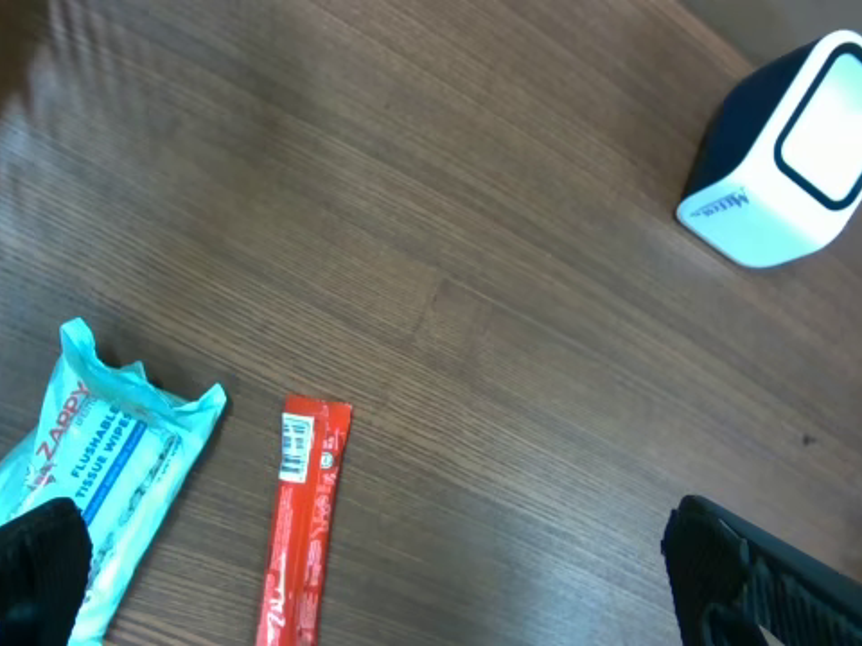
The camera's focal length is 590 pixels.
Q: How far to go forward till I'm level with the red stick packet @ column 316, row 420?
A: 174 mm
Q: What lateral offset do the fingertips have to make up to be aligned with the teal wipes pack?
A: Left: 112 mm
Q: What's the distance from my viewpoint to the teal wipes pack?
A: 241 mm
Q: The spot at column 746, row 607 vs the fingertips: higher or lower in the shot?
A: Lower
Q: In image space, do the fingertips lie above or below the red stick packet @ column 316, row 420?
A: Below
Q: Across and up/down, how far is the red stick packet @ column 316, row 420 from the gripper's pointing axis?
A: Left: 32 mm, down: 102 mm
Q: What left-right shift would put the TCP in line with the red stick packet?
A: Left: 32 mm
